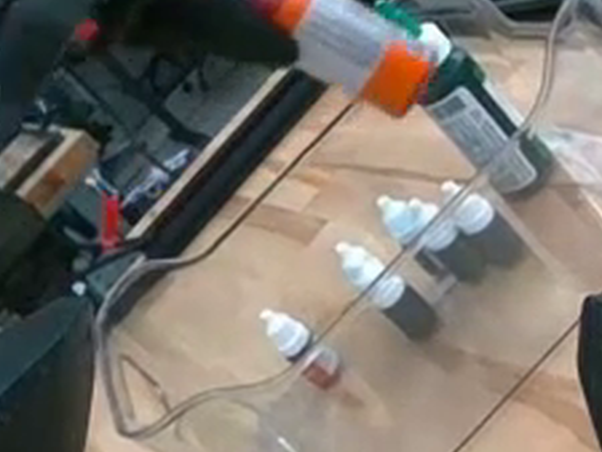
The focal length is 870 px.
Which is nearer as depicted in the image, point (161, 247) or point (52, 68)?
point (52, 68)

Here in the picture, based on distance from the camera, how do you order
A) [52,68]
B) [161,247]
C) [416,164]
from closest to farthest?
1. [52,68]
2. [416,164]
3. [161,247]

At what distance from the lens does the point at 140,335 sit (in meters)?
0.701

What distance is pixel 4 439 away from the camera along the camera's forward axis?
0.250 feet

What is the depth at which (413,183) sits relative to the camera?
0.547 m

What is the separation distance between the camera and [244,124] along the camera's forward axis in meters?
0.828

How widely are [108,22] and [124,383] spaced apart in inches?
15.48

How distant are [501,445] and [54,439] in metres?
0.280

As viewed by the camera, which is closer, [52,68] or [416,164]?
[52,68]

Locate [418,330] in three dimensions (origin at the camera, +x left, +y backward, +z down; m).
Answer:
(-0.051, -0.384, 0.045)

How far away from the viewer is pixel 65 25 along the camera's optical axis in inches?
11.06

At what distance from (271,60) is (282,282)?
257mm

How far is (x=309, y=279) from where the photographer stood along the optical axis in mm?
557

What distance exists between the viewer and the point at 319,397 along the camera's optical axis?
0.418m

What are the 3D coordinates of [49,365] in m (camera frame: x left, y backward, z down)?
(0.025, -0.087, 0.014)

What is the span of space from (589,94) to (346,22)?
10.0 centimetres

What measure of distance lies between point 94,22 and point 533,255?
0.654 feet

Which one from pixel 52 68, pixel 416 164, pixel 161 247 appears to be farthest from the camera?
pixel 161 247

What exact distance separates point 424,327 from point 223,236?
36.7 centimetres

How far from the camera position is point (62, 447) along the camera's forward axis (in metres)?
0.092

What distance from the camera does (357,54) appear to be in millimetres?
346

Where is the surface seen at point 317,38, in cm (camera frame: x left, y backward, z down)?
(-0.6, -34.3, -7.4)
